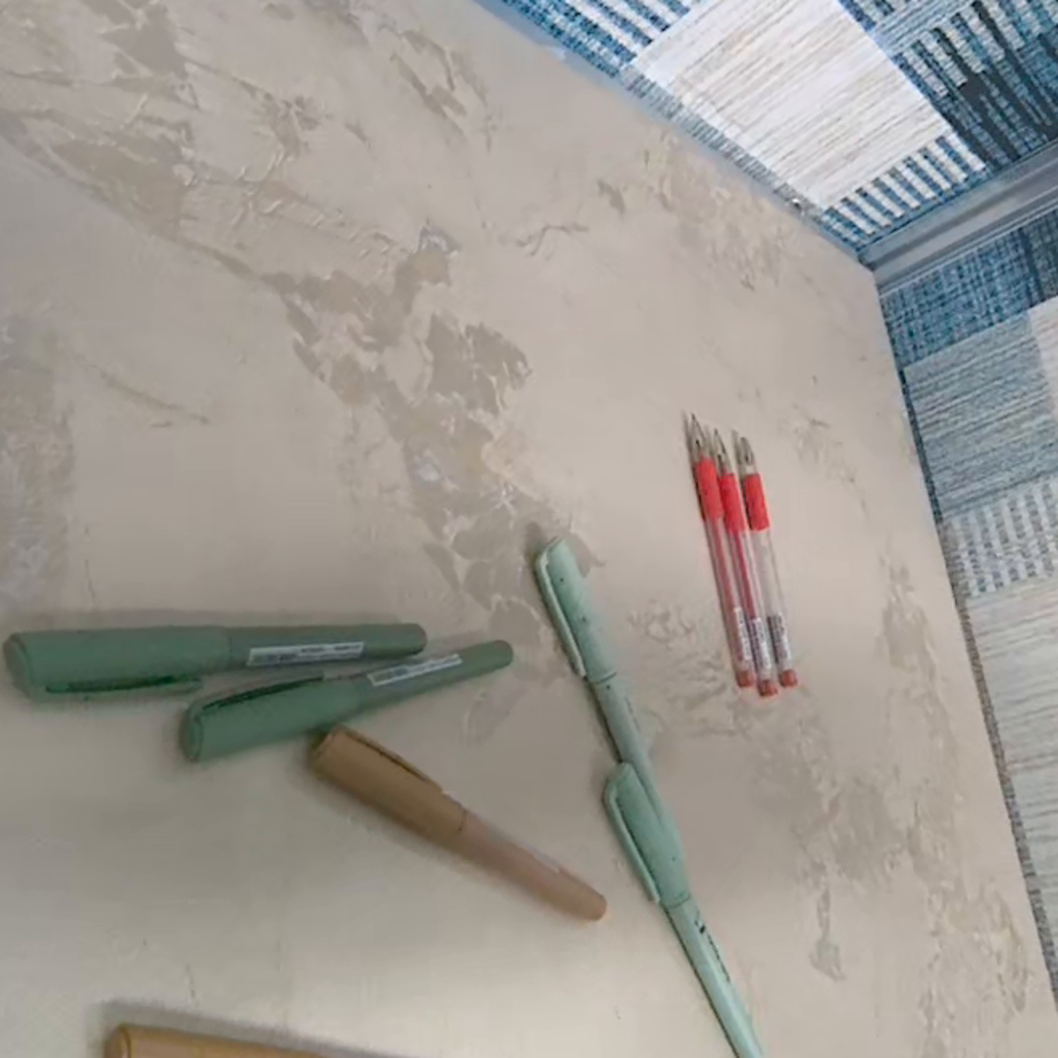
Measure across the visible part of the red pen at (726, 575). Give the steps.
Physical size ~ 13.7 cm
Opposite edges: (696, 423), (748, 687)
Size in the image = sqrt((748 - 696)**2 + (687 - 423)**2) = 269 px
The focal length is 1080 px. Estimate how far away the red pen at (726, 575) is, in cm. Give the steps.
Depth = focal length * physical size / size in the image = 1080 * 13.7 / 269 = 55.0 cm
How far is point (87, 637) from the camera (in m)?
0.283
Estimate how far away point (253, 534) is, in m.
0.344
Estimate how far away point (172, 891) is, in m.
0.293
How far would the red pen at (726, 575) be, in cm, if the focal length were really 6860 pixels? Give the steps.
Depth = focal length * physical size / size in the image = 6860 * 13.7 / 269 = 349.4 cm
